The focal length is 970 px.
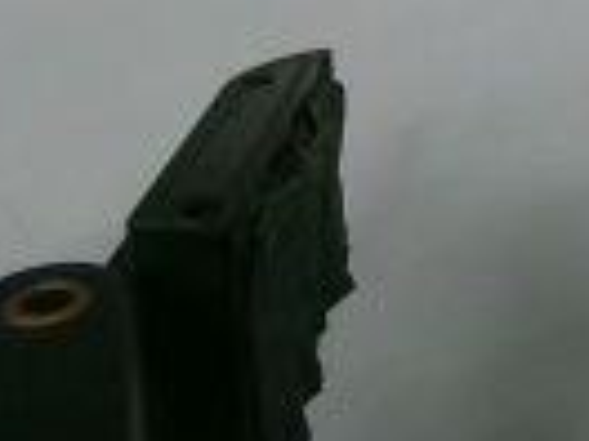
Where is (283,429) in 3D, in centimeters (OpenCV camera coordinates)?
(0.0, 1.7, 8.3)

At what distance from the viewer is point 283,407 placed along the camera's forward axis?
8.3cm

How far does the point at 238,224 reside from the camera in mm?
74

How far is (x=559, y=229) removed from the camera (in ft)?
0.452

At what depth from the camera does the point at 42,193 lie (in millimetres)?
158

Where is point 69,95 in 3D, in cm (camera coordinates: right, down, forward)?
(-3.6, -2.1, 16.5)

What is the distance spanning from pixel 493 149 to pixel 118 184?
5.7 cm

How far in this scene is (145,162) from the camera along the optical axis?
15.7cm

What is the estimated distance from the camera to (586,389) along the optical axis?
0.418ft

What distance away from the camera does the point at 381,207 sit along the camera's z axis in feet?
0.477

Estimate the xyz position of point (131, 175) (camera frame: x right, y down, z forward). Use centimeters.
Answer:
(-2.4, -0.7, 15.6)

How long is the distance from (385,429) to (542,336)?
24 millimetres

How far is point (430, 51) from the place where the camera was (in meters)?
0.156

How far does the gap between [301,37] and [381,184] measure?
0.104 feet

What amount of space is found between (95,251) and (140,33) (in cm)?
4.0

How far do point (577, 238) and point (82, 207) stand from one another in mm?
74

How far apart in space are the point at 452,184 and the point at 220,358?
7.6 cm

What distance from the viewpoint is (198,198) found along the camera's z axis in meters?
0.076
